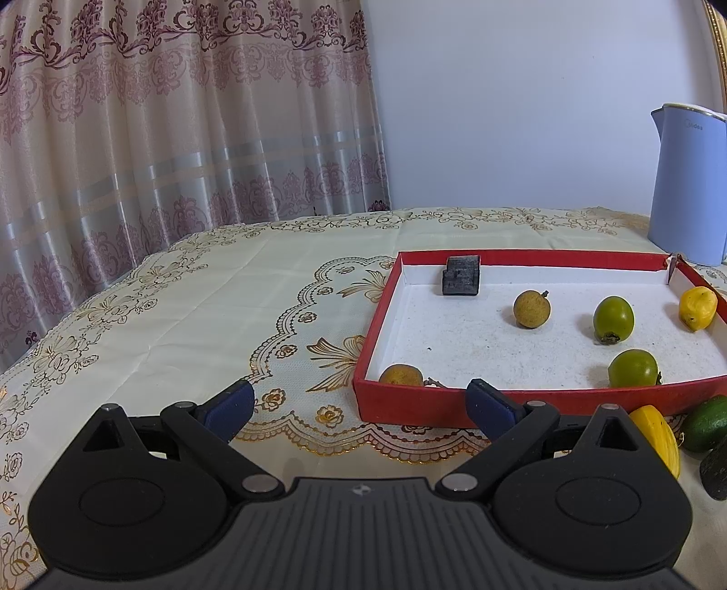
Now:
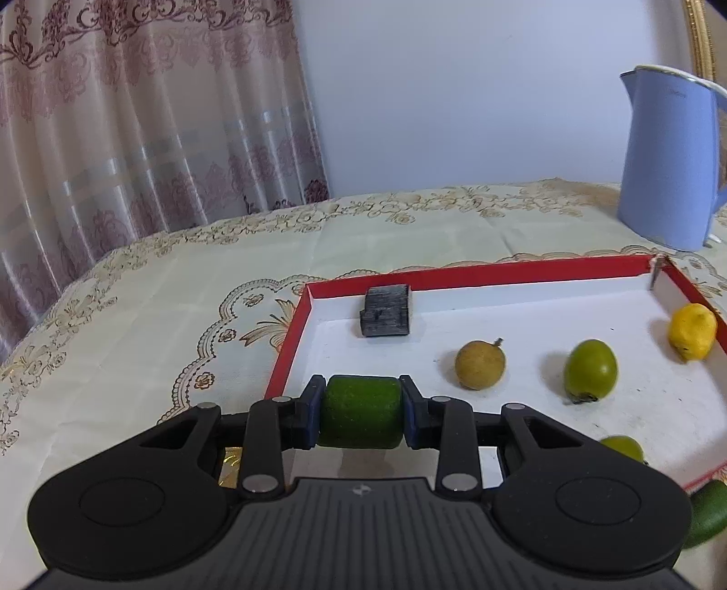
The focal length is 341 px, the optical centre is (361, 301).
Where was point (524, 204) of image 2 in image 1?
[569, 223]
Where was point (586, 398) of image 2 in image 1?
[610, 338]
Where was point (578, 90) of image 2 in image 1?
[623, 130]
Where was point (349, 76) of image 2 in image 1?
[417, 106]
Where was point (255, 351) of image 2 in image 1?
[352, 300]
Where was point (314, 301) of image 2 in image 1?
[404, 266]
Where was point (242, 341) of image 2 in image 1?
[339, 294]
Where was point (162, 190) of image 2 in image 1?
[241, 189]
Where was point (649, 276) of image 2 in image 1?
[665, 272]
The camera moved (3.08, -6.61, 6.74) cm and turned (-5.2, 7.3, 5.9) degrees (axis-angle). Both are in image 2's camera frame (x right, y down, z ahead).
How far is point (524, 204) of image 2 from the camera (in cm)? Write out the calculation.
In image 1: (569, 223)
Lens distortion: too large to triangulate
Depth: about 42.8 cm
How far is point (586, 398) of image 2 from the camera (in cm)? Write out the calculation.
In image 1: (610, 338)
Lens distortion: too large to triangulate
Depth: about 16.1 cm
